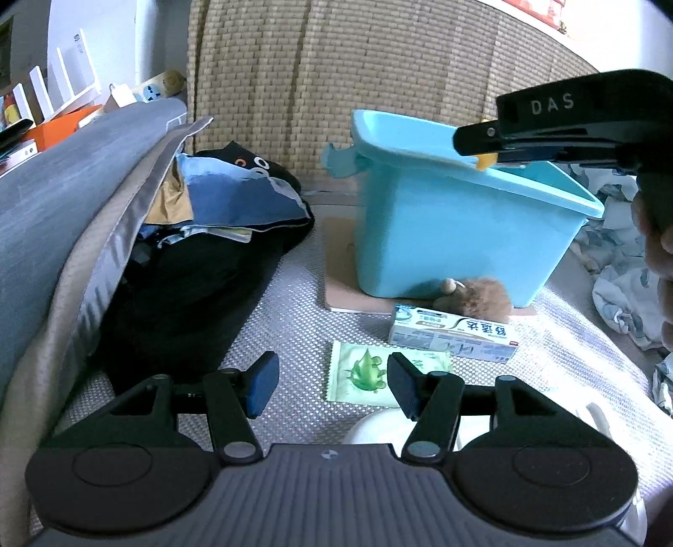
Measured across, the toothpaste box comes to 1.3 inches.
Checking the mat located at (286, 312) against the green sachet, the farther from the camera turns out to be the mat.
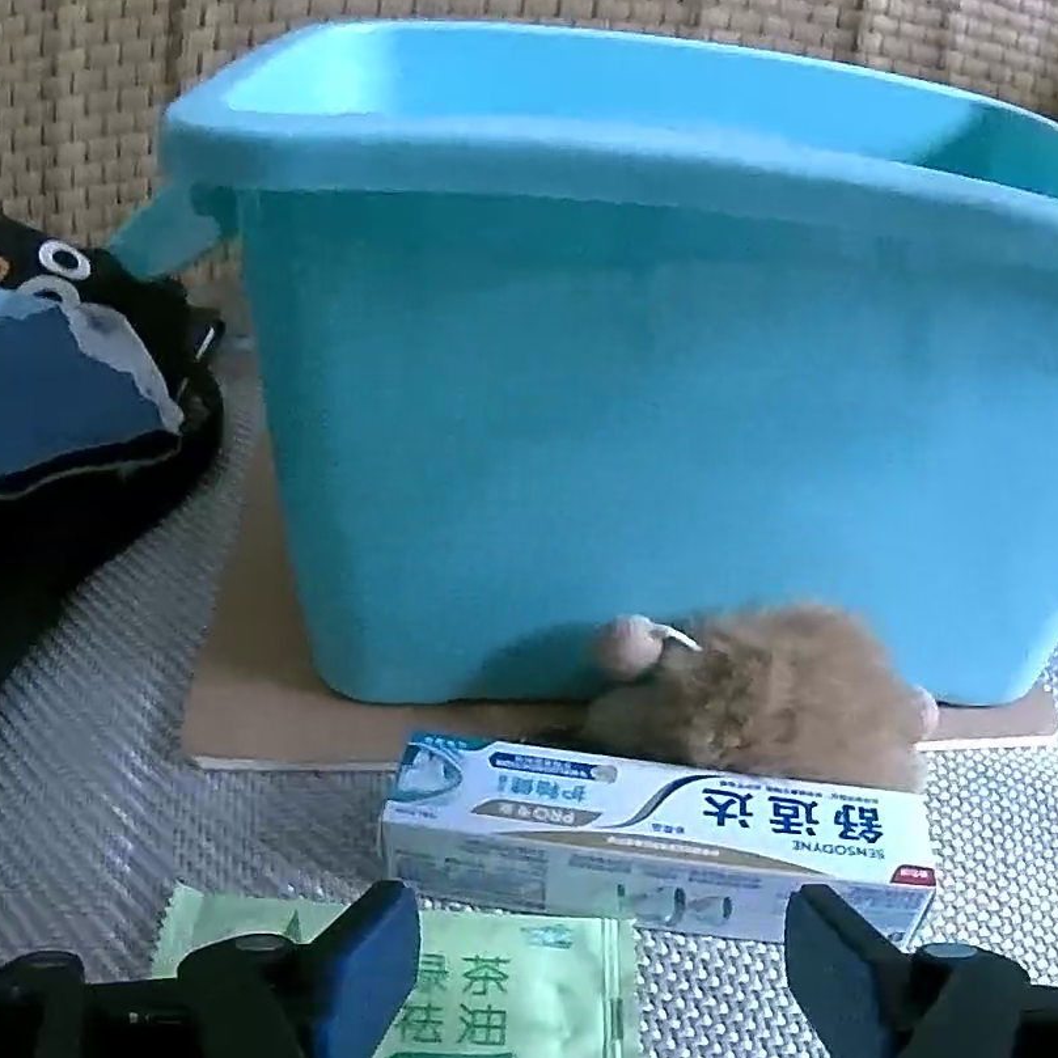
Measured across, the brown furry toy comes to 1.5 inches.
